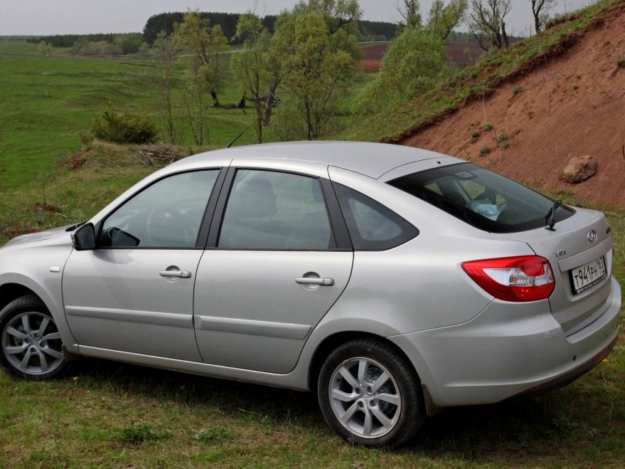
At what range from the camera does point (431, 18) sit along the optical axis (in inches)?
2460

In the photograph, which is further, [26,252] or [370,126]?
[370,126]

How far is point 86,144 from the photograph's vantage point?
2780cm

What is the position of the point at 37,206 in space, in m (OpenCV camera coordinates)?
(-5.61, -0.57, 15.23)

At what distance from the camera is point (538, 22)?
32182mm

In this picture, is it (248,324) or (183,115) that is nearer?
(248,324)

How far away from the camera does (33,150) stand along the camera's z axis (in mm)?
60813

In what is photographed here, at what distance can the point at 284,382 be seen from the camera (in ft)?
14.3

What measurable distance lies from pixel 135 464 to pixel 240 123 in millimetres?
70272

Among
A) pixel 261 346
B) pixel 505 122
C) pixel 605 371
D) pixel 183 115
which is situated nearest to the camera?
pixel 261 346

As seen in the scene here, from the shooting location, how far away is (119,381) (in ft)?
17.8

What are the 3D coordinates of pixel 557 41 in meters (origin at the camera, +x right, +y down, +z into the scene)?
(6.24, -4.91, 18.92)

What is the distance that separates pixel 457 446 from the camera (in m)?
4.13

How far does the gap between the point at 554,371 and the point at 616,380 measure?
1701mm

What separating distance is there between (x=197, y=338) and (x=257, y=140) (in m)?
51.1

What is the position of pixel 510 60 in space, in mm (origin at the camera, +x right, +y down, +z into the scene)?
(5401, -4726, 20228)

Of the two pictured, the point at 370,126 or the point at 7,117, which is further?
the point at 7,117

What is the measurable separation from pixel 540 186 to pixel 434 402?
482 inches

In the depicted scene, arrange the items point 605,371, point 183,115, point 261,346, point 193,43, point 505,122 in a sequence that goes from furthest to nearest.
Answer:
point 193,43
point 183,115
point 505,122
point 605,371
point 261,346

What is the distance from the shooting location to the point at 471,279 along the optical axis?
366 centimetres

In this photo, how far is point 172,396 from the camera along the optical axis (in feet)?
16.7

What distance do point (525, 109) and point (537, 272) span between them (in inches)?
600

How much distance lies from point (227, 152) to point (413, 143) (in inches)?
622
